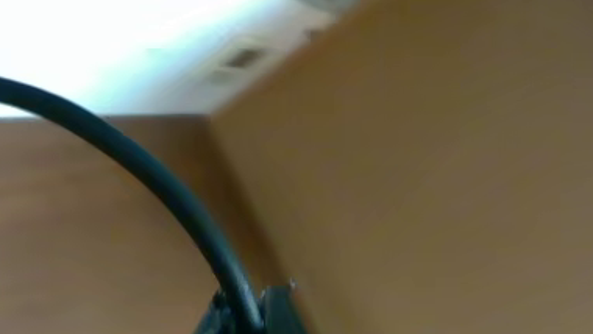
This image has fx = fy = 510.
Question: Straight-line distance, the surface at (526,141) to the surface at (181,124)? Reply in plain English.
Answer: I get 0.644 metres.

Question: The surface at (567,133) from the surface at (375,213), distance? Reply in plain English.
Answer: The distance is about 0.351 metres.

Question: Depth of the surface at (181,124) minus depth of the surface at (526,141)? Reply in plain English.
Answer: Approximately 0.183 metres.

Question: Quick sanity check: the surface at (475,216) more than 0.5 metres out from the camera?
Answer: Yes.

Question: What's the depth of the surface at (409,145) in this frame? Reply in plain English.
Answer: 0.946 metres or so.

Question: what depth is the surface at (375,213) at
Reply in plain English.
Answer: The camera is 0.987 metres from the surface at (375,213).

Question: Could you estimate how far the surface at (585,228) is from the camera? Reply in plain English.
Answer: Roughly 0.830 metres from the viewpoint.

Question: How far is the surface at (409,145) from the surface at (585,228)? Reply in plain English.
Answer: Somewhere around 0.303 metres.

